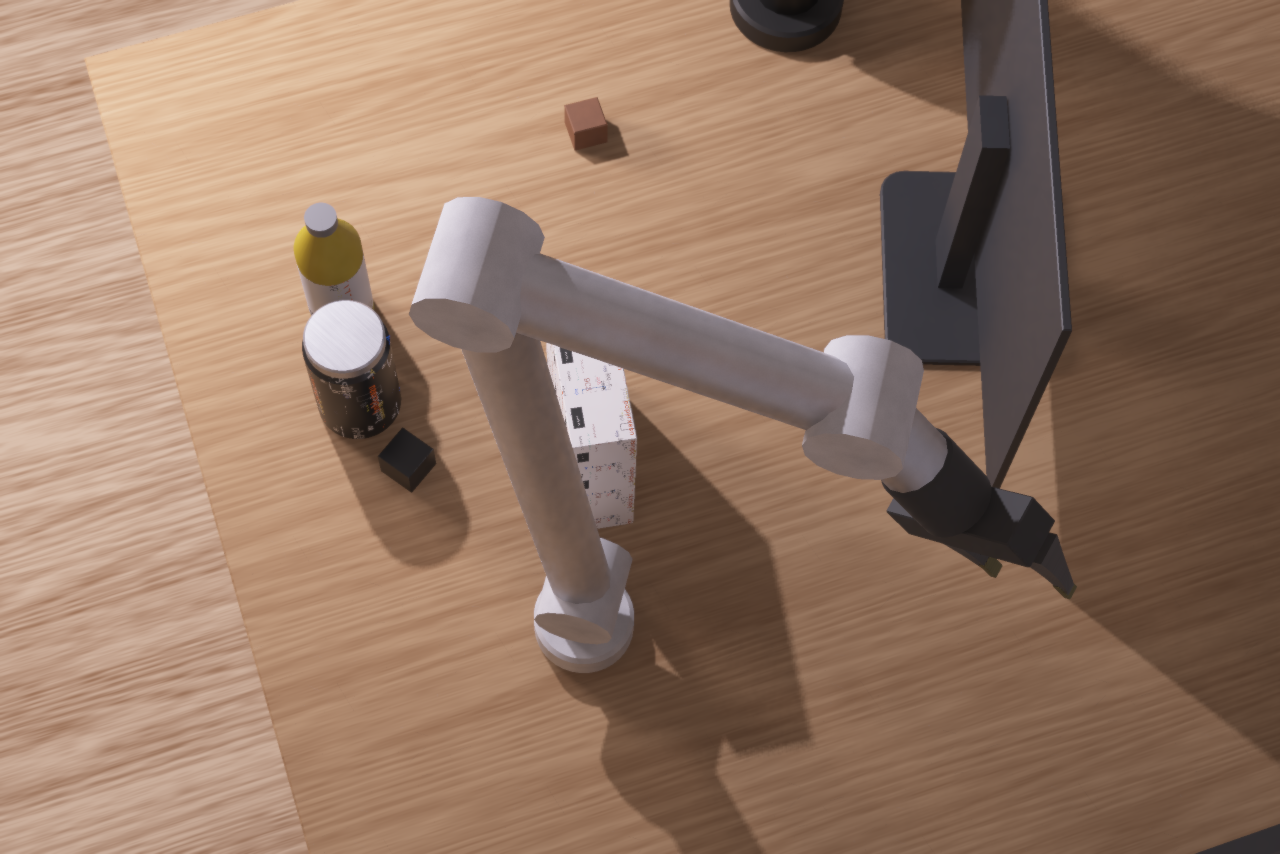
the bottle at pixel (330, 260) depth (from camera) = 2.00 meters
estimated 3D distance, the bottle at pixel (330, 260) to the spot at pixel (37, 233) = 1.39 meters
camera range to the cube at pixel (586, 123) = 2.20 meters
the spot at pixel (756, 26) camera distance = 2.25 meters
